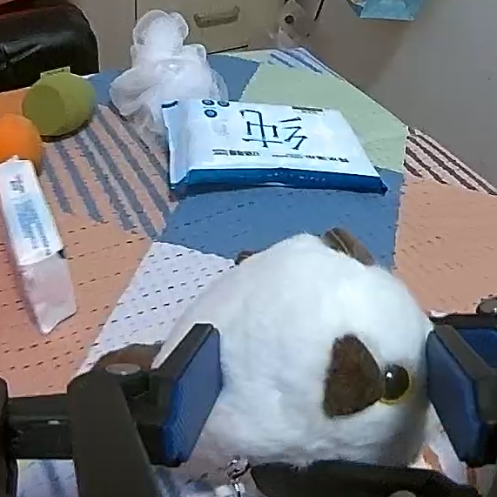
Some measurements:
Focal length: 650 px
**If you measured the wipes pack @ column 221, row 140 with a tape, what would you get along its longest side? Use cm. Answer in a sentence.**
From one end to the other, the wipes pack @ column 221, row 140 is roughly 11.8 cm.

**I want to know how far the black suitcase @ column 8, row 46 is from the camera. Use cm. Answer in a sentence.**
The distance between the lens and the black suitcase @ column 8, row 46 is 81.7 cm.

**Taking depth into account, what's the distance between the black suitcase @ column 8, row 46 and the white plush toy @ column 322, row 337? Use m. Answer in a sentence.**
In the real scene, the black suitcase @ column 8, row 46 and the white plush toy @ column 322, row 337 are separated by 0.831 m, point to point.

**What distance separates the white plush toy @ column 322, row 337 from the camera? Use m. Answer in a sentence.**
The distance between the lens and the white plush toy @ column 322, row 337 is 0.144 m.

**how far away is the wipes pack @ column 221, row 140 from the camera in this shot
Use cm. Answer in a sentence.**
The camera is separated from the wipes pack @ column 221, row 140 by 36.7 cm.

